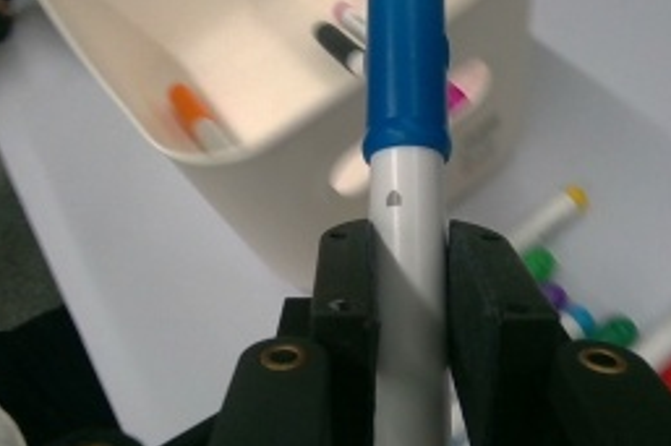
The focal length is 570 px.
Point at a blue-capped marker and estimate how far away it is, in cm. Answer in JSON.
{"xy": [405, 82], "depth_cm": 11.7}
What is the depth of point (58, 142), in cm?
42.6
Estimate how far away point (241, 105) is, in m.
0.40
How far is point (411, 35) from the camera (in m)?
0.12
